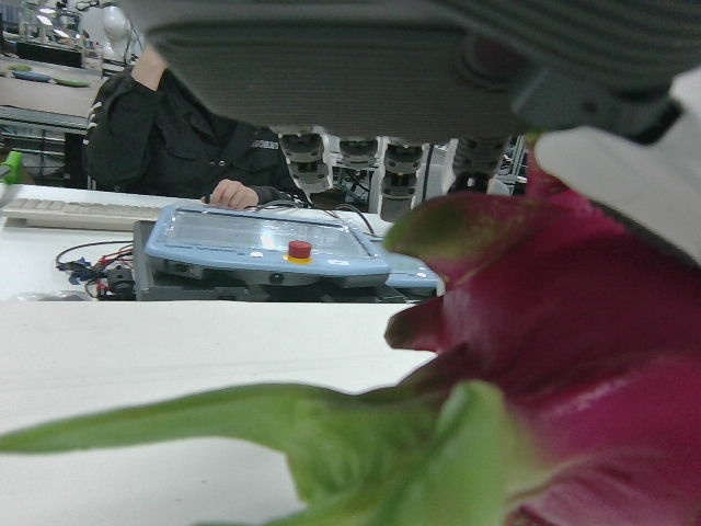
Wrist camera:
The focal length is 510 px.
The surface at (129, 327) vs the surface at (128, 161): is the first one farther from the camera? (yes/no)
No.
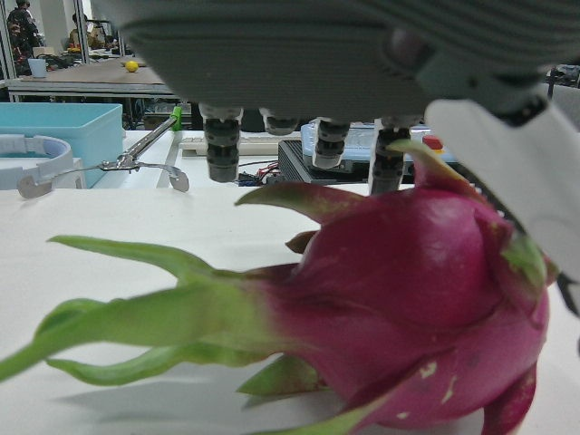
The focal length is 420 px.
The surface at (230, 375) vs the surface at (162, 24): is the first one farther from the camera? (yes/no)
Yes.
